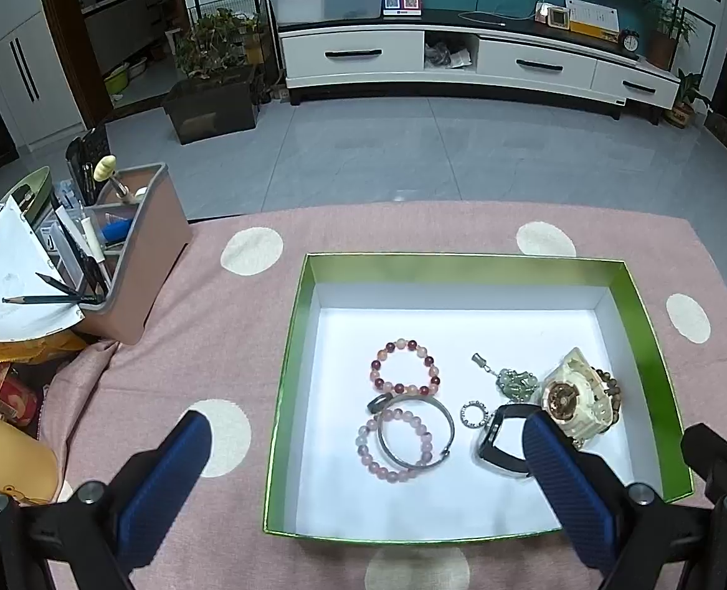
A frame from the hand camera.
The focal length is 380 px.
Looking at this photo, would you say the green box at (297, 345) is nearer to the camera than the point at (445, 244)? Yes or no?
yes
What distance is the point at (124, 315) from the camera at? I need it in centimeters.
Looks like 31.9 cm.
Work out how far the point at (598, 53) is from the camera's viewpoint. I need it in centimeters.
I'd estimate 127.2 cm.
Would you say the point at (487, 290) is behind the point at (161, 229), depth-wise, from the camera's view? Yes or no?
no
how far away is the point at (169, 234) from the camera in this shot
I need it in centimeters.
Close to 38.5 cm.
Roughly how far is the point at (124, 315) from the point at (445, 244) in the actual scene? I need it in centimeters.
Straight line: 33.6 cm.
